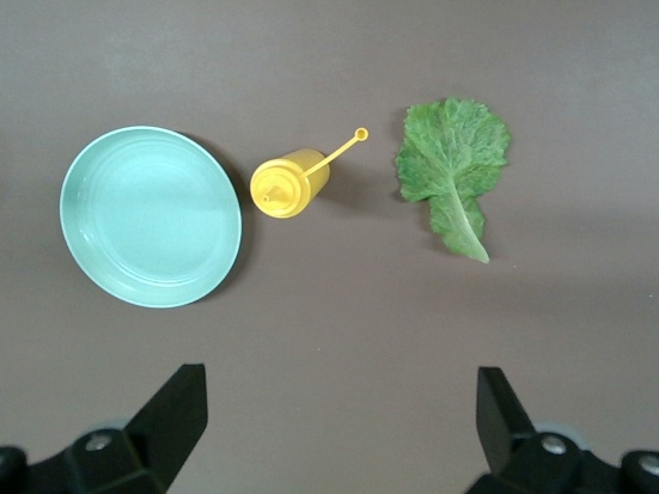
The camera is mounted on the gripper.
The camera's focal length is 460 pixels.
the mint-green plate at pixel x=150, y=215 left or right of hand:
left
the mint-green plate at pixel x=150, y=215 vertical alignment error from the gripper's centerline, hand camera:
up: 1.2 cm
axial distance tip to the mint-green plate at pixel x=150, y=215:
35.1 cm
